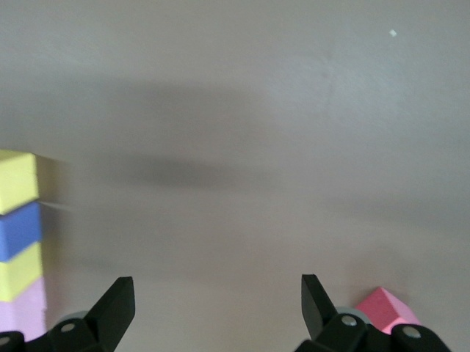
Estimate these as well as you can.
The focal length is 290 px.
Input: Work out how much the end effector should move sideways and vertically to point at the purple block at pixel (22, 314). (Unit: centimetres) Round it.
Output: 29 left / 17 down
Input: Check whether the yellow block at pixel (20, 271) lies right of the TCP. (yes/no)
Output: No.
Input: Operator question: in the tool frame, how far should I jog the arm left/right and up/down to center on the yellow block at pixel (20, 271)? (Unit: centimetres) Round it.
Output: 28 left / 10 down
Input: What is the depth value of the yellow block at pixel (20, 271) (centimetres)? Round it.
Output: 39
